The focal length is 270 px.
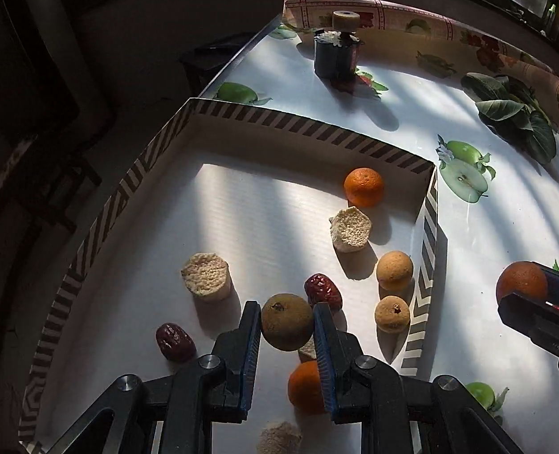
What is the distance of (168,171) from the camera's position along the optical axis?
8.82 inches

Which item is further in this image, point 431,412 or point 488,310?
point 488,310

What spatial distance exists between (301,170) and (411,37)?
1.186 ft

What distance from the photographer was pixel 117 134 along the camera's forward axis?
146.7 cm

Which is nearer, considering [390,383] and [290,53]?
[390,383]

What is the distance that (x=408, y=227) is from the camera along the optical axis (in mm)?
205

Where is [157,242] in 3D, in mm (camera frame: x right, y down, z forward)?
(-92, 11, 193)

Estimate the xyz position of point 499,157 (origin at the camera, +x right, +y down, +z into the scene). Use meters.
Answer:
(0.265, -0.091, 0.247)

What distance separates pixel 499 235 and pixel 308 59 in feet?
1.101

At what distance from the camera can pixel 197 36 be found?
1.143 metres

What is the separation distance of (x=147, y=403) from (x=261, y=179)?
7.37 inches

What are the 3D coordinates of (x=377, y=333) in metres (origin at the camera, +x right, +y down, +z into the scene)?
(0.065, 0.070, 0.164)

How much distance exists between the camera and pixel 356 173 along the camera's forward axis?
0.655ft

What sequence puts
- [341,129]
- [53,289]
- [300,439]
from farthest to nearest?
[53,289]
[341,129]
[300,439]

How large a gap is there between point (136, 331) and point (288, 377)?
0.351 ft

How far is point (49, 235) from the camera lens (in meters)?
1.112

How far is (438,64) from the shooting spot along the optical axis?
0.362 metres

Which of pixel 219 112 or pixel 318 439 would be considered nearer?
pixel 318 439

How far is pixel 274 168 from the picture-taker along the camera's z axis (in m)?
0.229

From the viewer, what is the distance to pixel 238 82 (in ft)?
0.945

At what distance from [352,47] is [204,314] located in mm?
330

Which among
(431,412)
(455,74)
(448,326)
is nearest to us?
(431,412)
